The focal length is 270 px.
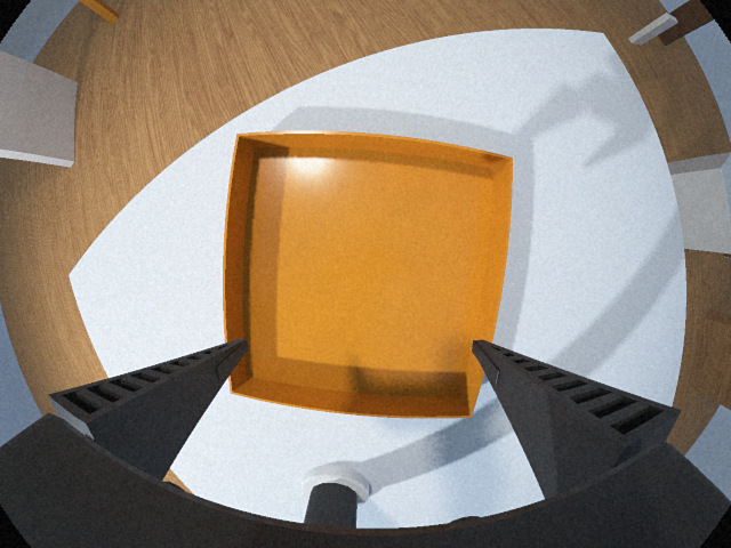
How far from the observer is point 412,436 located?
270 millimetres

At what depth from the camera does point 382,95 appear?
0.223 metres

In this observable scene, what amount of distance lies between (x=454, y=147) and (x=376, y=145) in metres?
0.066

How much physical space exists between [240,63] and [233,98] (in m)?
0.180

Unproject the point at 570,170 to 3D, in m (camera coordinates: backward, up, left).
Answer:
(-0.226, 0.117, -0.232)

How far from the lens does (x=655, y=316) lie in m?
0.247

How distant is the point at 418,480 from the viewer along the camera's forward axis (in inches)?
11.08

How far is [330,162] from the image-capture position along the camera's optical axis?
230mm

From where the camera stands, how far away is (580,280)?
0.796ft

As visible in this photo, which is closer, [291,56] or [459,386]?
[459,386]

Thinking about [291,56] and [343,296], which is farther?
[291,56]

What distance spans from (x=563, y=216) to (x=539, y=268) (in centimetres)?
6.7

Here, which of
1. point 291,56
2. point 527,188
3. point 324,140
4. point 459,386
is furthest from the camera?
point 291,56

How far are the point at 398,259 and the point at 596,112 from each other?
340 mm

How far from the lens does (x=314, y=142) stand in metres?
0.214

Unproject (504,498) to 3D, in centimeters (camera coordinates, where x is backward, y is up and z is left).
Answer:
(-29.1, -37.0, -22.9)

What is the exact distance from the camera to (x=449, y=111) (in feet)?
0.733

